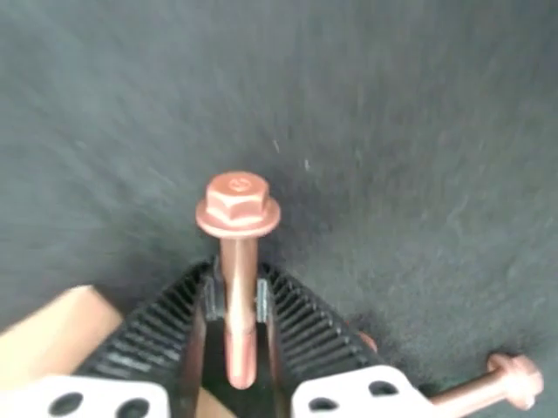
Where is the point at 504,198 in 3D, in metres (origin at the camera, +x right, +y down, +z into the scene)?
(0.065, -0.001, 0.111)

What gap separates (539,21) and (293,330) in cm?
9.1

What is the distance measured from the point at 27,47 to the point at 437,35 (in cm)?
9.6

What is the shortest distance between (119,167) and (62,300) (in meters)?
0.053

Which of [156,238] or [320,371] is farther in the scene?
[156,238]

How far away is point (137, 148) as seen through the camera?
10.5 centimetres

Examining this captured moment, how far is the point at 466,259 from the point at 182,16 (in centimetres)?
10.3

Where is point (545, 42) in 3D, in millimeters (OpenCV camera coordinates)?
(65, -38, 93)

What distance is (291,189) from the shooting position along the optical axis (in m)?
0.110

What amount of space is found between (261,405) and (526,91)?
139 mm

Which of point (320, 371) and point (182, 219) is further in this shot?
point (182, 219)

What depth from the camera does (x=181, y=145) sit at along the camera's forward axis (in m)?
0.104

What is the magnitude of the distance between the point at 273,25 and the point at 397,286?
0.084 m

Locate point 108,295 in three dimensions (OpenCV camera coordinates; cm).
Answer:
(-5.2, 3.0, 12.8)

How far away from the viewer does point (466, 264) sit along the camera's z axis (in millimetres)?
120

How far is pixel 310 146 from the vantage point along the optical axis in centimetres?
10.4

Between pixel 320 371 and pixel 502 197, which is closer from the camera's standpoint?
pixel 320 371

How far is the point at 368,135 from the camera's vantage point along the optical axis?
0.337 ft

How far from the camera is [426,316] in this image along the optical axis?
13.0cm

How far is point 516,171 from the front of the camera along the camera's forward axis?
10.7cm

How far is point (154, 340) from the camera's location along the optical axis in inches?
3.46
